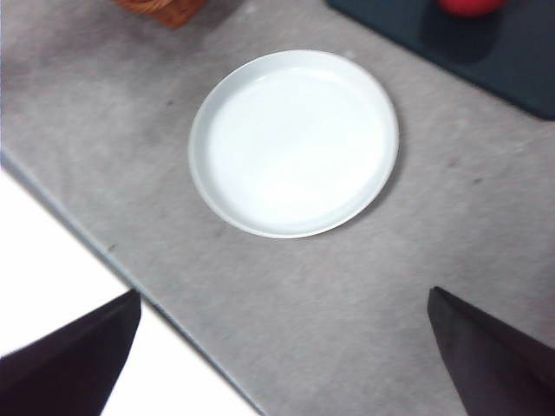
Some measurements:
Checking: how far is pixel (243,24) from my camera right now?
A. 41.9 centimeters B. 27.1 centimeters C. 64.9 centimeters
A.
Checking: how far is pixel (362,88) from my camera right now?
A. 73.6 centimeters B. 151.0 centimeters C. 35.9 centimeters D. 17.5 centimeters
C.
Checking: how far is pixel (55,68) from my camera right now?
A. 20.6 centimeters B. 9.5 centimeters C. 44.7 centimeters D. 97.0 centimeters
C.
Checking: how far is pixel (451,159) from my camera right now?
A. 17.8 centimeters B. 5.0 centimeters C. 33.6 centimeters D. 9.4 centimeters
C.
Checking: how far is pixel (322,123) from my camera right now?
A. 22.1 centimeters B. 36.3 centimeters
B.
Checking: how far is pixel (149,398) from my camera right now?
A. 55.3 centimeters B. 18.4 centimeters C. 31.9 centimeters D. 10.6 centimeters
C.
